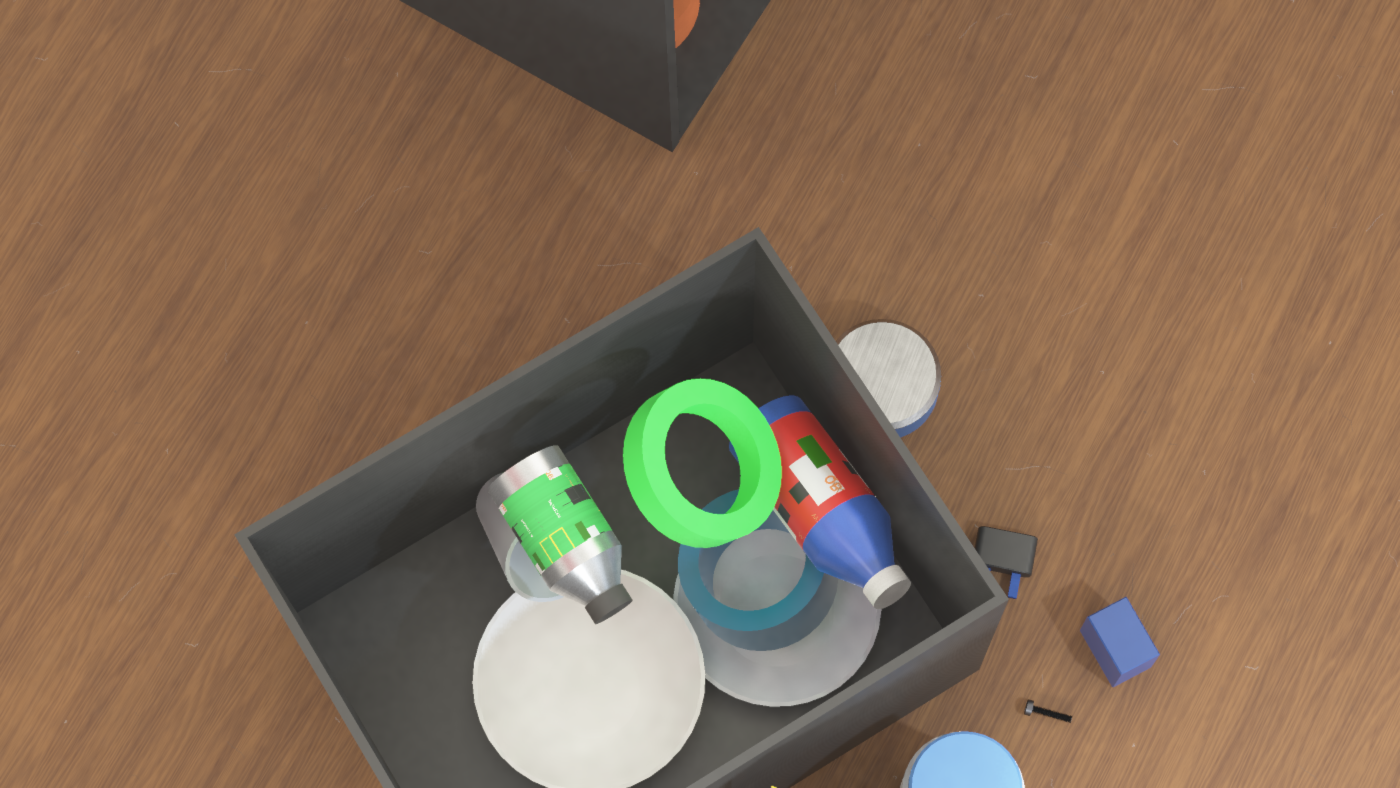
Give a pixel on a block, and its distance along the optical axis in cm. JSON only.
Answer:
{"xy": [1119, 642], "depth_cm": 194.0}

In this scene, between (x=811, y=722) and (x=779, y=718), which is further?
(x=779, y=718)

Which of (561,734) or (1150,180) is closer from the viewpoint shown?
(561,734)

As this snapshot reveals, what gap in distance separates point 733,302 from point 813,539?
0.19 m

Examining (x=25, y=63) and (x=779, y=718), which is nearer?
(x=779, y=718)

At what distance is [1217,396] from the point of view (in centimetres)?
204.2

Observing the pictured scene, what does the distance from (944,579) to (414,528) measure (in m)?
0.38

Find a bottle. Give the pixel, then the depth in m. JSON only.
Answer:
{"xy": [563, 532], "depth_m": 1.838}

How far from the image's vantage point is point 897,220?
2086 millimetres

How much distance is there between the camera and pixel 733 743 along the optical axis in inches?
77.38

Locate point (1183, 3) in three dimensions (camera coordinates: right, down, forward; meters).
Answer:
(0.372, -0.301, 2.137)

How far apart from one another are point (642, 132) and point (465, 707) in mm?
457

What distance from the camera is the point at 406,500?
191.3 centimetres

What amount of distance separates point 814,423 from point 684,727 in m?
0.23

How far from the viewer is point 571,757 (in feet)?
6.41

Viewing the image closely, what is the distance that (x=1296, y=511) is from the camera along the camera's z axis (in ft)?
6.61

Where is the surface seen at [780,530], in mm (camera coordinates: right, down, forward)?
(57, 97, 1978)

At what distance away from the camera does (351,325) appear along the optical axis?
6.776 feet

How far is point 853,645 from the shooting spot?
6.459ft
